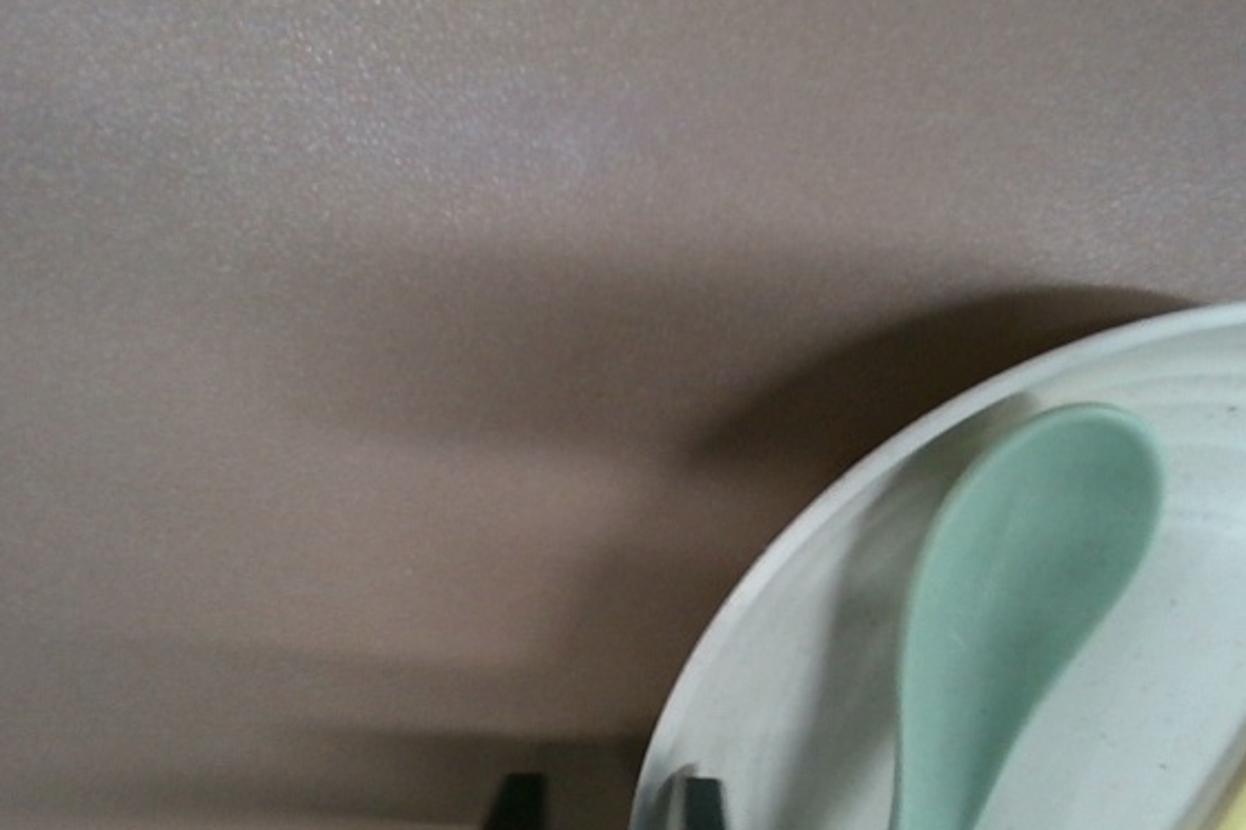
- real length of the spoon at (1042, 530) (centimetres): 7.6
